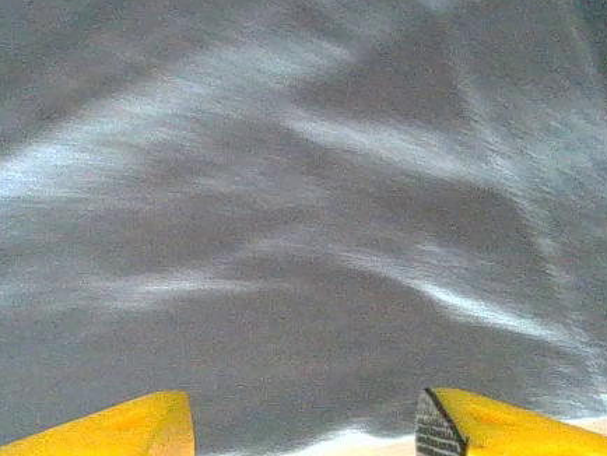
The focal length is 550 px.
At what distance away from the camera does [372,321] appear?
0.14m

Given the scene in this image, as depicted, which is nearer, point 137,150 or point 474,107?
point 474,107

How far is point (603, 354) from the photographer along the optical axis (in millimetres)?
136

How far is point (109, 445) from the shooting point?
7.1cm

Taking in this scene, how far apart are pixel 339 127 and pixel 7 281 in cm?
11.7

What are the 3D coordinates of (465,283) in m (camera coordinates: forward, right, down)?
(0.134, 0.039, 0.013)

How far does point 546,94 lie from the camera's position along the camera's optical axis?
0.11 m

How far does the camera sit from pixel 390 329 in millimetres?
145

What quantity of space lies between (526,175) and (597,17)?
0.03m

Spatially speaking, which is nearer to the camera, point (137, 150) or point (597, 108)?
point (597, 108)

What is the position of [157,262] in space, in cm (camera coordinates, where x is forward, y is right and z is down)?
(15.0, -4.0, 0.9)

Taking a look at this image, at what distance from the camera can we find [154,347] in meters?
0.17

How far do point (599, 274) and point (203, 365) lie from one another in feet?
0.36

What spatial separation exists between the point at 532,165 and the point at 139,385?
137 mm

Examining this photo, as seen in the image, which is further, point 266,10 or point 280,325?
point 280,325

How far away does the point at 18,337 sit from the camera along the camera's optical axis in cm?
18.1

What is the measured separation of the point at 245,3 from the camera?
0.363 ft

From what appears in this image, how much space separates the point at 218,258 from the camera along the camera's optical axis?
145 mm

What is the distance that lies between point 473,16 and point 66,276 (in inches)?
5.10

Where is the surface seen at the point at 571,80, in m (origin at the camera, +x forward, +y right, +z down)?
(0.105, 0.052, -0.029)

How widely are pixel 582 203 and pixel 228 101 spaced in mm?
80

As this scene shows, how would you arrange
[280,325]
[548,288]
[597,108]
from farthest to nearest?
1. [280,325]
2. [548,288]
3. [597,108]

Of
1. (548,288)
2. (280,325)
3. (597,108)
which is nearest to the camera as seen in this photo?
(597,108)
